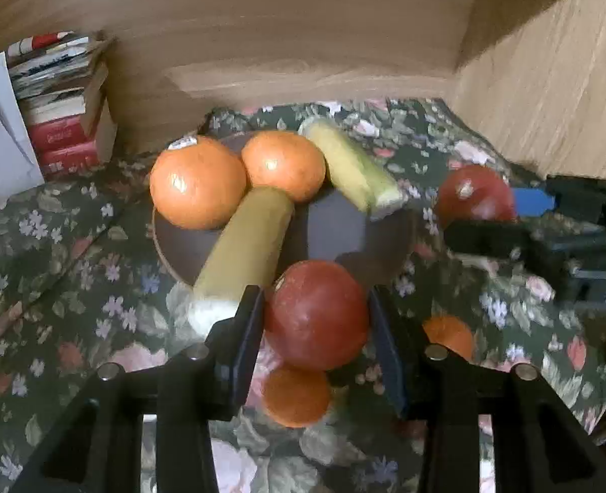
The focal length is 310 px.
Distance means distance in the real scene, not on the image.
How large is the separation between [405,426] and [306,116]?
344 mm

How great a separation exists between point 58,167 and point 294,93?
29.5cm

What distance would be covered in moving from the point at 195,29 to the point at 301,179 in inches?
8.93

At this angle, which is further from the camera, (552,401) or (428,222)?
(428,222)

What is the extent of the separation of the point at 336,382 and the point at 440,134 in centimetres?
36.3

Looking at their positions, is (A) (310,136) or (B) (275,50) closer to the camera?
(A) (310,136)

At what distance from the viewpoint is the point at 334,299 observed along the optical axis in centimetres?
11.1

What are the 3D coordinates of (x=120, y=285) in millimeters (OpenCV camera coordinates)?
(-125, 29, 185)

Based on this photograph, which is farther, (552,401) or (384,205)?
(384,205)

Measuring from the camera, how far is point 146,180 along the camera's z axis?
246mm

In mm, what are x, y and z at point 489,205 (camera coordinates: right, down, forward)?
(93, -18, 133)

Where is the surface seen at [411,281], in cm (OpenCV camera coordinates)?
(7.6, 2.5, 20.8)

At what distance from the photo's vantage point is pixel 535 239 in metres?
0.104

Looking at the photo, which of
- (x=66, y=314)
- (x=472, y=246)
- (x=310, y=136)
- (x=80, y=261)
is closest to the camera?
(x=472, y=246)

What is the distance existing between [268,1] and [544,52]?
0.357 m

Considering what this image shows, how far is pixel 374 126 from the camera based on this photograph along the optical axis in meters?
0.374

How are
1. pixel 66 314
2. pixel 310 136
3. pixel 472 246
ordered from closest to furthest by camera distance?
pixel 472 246, pixel 66 314, pixel 310 136

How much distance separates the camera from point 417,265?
0.718 ft

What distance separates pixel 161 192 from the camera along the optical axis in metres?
0.180

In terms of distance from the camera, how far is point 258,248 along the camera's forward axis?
163 millimetres

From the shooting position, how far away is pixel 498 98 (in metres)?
0.350

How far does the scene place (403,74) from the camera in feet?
1.296

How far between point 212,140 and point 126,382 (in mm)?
170
